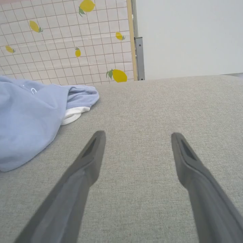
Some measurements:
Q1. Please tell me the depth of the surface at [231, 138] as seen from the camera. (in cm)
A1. About 24.6 centimetres from the camera.

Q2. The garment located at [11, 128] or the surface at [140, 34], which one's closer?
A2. That would be the garment located at [11, 128].

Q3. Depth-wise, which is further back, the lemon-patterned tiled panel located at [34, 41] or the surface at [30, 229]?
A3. The lemon-patterned tiled panel located at [34, 41], it's more distant.

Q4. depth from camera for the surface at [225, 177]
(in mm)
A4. Close to 197 millimetres.

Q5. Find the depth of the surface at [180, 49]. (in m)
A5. 1.044 metres.

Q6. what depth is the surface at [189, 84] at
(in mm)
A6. It's 400 millimetres away.

